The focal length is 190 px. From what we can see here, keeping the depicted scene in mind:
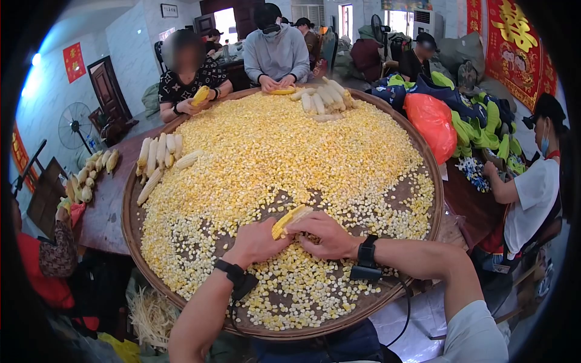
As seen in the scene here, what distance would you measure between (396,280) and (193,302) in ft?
1.398

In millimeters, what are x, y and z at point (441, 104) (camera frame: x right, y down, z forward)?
(555, -274, 484)

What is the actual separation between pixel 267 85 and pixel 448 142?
0.935m

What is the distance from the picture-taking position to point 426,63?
3.404 ft

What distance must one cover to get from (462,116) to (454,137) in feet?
1.071

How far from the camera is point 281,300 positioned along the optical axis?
35.1cm

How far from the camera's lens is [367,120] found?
2.406 feet

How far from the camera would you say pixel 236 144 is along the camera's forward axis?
60.9 cm

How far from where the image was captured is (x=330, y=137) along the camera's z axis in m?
0.650

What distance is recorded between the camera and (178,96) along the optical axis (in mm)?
936

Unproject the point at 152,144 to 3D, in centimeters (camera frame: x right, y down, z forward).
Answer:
(-61.5, -14.6, 64.4)

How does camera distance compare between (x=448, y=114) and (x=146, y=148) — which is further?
(x=146, y=148)

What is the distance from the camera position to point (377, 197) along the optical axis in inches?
19.94

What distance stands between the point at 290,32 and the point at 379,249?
127.7 centimetres

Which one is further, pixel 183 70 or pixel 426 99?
pixel 183 70

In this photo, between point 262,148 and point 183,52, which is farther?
point 183,52

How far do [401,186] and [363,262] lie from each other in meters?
0.291

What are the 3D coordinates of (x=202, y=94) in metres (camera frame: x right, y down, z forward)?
(-0.428, -0.398, 0.756)

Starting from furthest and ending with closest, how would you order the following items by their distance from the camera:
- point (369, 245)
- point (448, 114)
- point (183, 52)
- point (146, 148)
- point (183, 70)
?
point (183, 70) → point (183, 52) → point (146, 148) → point (448, 114) → point (369, 245)

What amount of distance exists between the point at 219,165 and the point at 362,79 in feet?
8.916

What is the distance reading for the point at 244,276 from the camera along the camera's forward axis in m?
0.352

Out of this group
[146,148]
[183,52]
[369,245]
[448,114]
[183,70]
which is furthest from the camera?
[183,70]

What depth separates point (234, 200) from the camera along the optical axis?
0.511m
